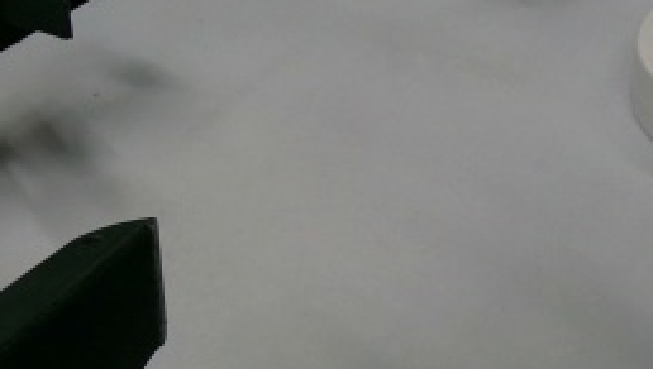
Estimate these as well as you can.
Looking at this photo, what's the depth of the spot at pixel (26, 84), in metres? I'd estimate 0.462 m.
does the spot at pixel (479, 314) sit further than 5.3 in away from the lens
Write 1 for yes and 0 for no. 1
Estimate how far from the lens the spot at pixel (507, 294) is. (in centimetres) Depth: 18.8 cm.
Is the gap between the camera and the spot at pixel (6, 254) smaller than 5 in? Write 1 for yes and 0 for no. 0
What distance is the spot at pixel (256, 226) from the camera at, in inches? Somewhere near 10.1 in.
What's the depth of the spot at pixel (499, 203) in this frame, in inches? Its depth is about 8.5 in.
